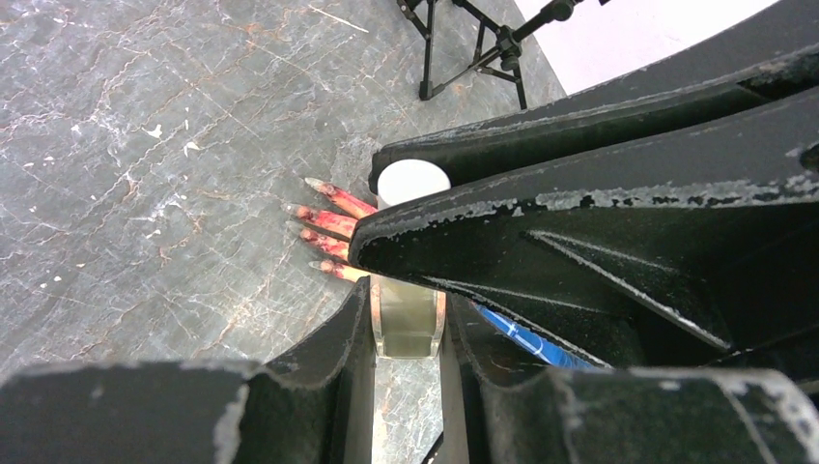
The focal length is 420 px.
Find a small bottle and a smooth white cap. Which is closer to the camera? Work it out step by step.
Small bottle: pixel (408, 306), depth ≈ 10.9 cm
Smooth white cap: pixel (413, 179), depth ≈ 8.8 cm
Compare the depths: 8.8 < 10.9
Closer to the camera: smooth white cap
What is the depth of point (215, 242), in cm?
31.2
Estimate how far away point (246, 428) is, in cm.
3.6
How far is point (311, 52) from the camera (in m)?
0.41
